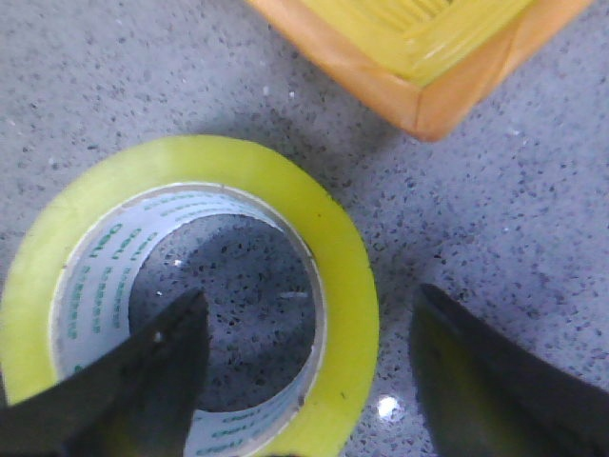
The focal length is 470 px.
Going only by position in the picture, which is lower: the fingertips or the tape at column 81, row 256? The fingertips are lower in the picture.
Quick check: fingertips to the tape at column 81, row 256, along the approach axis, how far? Approximately 34 mm.
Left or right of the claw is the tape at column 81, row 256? Looks like left.
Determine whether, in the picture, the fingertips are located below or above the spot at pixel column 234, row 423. In the picture, the fingertips are above the spot at pixel column 234, row 423.
